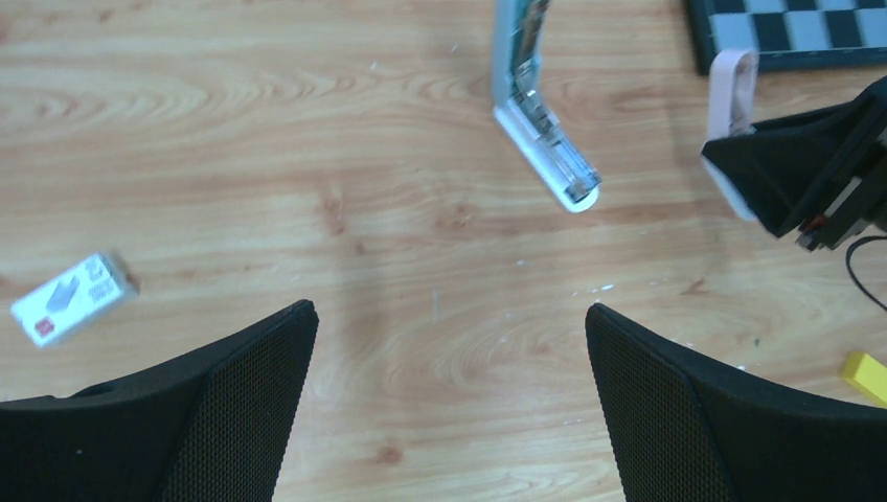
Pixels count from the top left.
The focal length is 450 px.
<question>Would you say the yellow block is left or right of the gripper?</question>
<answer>right</answer>
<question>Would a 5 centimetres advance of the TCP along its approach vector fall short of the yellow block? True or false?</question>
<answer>true</answer>
